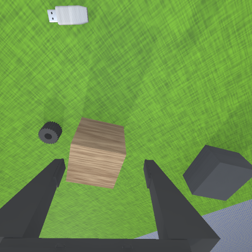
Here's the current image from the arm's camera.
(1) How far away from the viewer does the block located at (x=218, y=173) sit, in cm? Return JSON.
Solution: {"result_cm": 17.9}
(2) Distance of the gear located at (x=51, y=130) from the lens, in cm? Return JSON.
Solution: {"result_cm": 15.3}
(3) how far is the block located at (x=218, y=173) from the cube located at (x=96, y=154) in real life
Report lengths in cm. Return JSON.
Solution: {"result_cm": 14.3}
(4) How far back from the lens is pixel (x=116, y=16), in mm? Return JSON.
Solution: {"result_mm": 121}
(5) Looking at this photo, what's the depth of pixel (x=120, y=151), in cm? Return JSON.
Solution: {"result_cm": 13.4}
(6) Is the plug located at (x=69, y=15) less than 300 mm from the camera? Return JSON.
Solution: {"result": true}
